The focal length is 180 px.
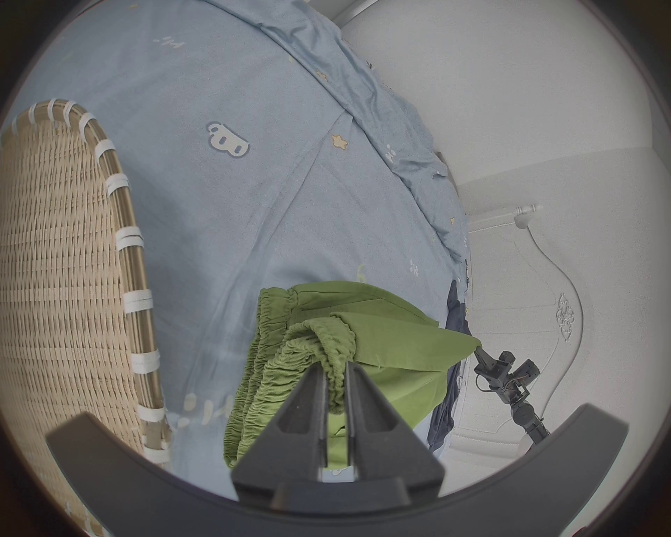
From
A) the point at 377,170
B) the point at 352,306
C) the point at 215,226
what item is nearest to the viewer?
the point at 215,226

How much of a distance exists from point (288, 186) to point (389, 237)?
216 millimetres

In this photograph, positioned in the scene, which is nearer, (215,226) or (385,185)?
(215,226)

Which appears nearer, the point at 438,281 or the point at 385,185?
the point at 385,185

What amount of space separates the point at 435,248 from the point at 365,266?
0.403 metres

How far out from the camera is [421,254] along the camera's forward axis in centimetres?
44.7

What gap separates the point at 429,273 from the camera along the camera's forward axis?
47.8 centimetres

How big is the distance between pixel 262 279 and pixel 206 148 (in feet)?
0.465

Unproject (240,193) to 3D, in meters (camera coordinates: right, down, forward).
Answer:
(-0.091, -0.073, 0.154)

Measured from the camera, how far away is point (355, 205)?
0.903ft

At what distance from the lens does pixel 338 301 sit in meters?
0.198

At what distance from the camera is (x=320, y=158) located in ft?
0.774

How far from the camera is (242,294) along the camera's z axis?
0.146 metres

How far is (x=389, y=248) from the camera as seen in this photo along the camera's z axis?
33.2 centimetres

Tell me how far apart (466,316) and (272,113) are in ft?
3.833

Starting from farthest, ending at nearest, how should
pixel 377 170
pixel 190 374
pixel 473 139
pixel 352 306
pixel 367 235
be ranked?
pixel 473 139
pixel 377 170
pixel 367 235
pixel 352 306
pixel 190 374

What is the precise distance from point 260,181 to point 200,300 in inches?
5.07

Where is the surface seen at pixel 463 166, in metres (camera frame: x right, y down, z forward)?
(1.068, -0.851, 1.190)

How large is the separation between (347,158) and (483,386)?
1095 mm

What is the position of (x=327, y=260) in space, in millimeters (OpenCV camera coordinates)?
(-9, -10, 221)

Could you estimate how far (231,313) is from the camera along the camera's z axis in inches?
5.40

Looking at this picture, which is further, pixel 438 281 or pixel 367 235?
pixel 438 281

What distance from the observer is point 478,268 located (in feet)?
3.036
